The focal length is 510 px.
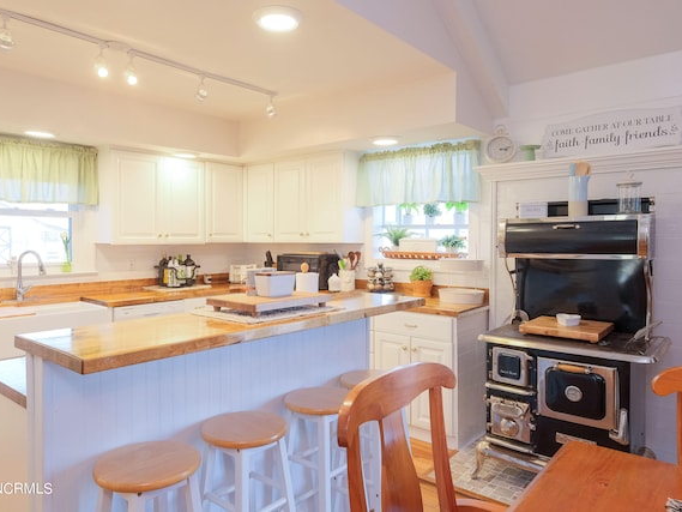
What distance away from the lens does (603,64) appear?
309cm

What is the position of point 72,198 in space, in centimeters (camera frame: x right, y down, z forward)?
(-207, -44, 385)

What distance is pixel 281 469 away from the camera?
1.76m

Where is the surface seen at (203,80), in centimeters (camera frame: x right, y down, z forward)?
(-83, -105, 304)

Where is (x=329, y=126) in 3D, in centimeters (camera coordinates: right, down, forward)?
(-9, -94, 370)

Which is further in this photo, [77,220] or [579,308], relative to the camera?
[77,220]

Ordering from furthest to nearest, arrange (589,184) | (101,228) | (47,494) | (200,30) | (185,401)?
(101,228)
(589,184)
(200,30)
(185,401)
(47,494)

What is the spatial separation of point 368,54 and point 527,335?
175cm

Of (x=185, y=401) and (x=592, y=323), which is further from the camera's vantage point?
(x=592, y=323)

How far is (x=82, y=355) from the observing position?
1310mm

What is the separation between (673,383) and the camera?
1440 millimetres

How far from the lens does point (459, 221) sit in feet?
12.8

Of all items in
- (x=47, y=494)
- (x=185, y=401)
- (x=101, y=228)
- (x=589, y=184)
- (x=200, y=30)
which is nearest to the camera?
(x=47, y=494)

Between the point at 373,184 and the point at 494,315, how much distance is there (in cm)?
142

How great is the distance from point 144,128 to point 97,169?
58 centimetres

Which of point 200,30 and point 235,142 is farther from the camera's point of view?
point 235,142

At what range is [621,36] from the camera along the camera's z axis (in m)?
2.87

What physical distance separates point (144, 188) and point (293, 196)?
3.95 ft

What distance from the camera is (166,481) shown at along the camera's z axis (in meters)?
1.41

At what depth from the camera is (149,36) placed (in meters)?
2.57

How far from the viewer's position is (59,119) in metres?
3.29

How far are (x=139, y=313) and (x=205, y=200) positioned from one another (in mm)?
1233

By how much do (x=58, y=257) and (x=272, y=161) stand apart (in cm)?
190
